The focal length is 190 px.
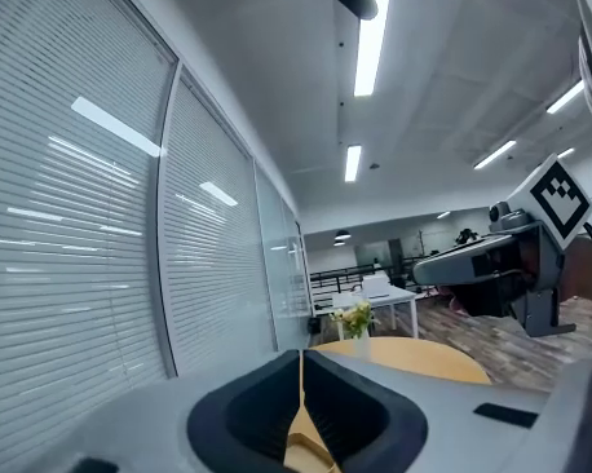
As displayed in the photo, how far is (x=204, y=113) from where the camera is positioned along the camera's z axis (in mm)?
1066

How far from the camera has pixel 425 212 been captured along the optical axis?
4.364 m

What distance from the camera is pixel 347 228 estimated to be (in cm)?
474.5

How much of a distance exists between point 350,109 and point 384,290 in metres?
2.863

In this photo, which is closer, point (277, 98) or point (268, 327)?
point (268, 327)

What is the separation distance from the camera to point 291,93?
240.6 cm

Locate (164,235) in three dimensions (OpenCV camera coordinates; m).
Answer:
(-0.480, -0.011, 0.641)

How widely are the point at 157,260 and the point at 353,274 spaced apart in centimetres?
491.8

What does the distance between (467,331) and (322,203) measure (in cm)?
389.5

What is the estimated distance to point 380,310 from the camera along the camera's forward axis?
388.8 centimetres

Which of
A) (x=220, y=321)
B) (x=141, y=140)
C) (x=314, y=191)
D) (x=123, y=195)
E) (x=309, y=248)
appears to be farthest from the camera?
(x=309, y=248)

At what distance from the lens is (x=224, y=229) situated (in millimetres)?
1106

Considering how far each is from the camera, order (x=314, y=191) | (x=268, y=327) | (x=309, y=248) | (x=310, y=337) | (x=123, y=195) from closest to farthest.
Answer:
1. (x=123, y=195)
2. (x=268, y=327)
3. (x=310, y=337)
4. (x=314, y=191)
5. (x=309, y=248)

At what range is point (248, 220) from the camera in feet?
4.974

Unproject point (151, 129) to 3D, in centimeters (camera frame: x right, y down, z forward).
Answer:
(-55.8, -43.0, 62.3)

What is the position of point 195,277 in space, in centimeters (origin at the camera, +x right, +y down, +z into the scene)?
(-43.3, 17.0, 77.6)

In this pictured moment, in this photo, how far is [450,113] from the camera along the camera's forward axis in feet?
9.236

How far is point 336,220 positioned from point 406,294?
2838mm

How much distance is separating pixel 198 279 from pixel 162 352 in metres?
0.340

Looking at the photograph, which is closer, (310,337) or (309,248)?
(310,337)

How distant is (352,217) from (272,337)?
3.767 m

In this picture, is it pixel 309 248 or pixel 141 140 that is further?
pixel 309 248

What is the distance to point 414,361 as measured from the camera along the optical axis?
0.693 m
